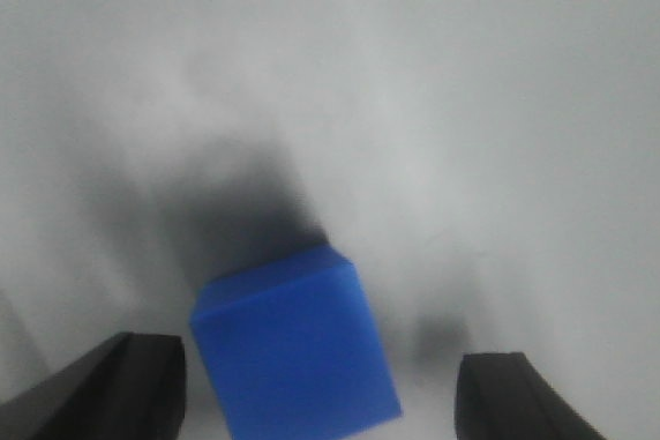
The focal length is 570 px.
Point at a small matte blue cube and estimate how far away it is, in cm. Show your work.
Pixel: (284, 328)
Edges: (214, 384), (374, 324)
Size in the image = √((374 − 214)² + (384 − 324)²) = 171 px
Physical size ≈ 3.6 cm
Distance = focal length × physical size ÷ size in the image = 570 × 3.6 ÷ 171 = 12.0 cm
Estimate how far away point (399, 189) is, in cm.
15.3
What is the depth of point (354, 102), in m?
0.148
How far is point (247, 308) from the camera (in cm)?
11.8
